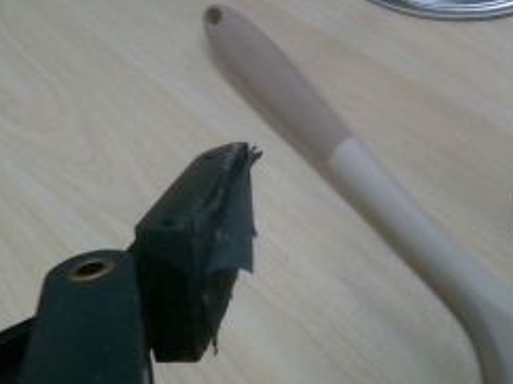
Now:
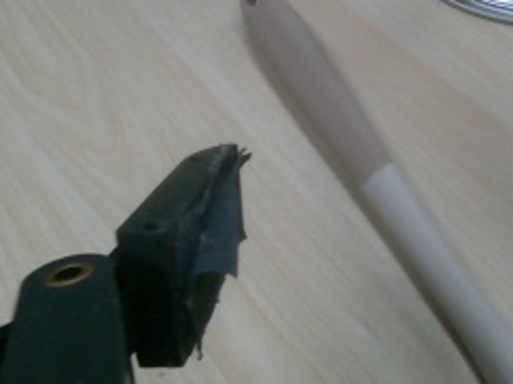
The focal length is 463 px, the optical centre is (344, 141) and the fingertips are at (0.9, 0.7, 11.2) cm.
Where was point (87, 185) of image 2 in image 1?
[71, 195]
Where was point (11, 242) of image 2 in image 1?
out of view
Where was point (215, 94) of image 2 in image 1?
[187, 105]
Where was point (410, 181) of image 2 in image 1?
[374, 155]
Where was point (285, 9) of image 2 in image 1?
[245, 24]
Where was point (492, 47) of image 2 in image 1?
[434, 40]
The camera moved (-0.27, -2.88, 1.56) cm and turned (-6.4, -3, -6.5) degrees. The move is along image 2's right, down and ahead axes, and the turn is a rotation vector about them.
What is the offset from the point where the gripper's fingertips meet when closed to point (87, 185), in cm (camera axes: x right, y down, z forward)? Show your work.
Match in image 1: (71, 195)
Lens distortion: small
Without the rotation = (71, 195) rotated by (6.4, 3, 6.5) degrees = (102, 113)
Disparity in y = 113 − 185 = -72 px
Pixels from centre = 113 − 141 = -28 px
Depth = (focal length × move down − pixels from centre × move ahead) / disparity = (463 × (-2.88) − (-28) × 1.56) / (-72) = (-1333.44 − (-43.68)) / (-72) = -1289.76 / (-72) = 17.9 cm
Right of the camera = (x − centre x) × depth / focal length = (87 − 344) × 17.9 / 463 = -9.9 cm
Down from the camera = (y − centre y) × depth / focal length = (185 − 141) × 17.9 / 463 = 1.7 cm
From the fingertips = (right, down, depth) − fingertips = (-9.9, 1.7, 17.9) − (0.9, 0.7, 11.2) = (-10.8, 1.0, 6.7) cm
Would the fingertips close on that exact spot? no
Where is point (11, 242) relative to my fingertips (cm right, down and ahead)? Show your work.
Match in image 1: out of view, so can't triangulate
Depth ≈ 16.6 cm
Right of the camera ≈ -12.1 cm
Down from the camera ≈ 3.7 cm
From the fingertips = (right, down, depth) − fingertips = (-12.1, 3.7, 16.6) − (0.9, 0.7, 11.2) = (-13.0, 3.0, 5.4) cm
Would the fingertips close on that exact spot? no
